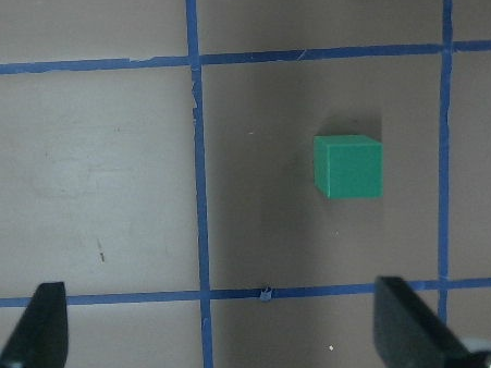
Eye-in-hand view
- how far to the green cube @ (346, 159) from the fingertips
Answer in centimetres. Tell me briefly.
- Approximately 31.7 cm.
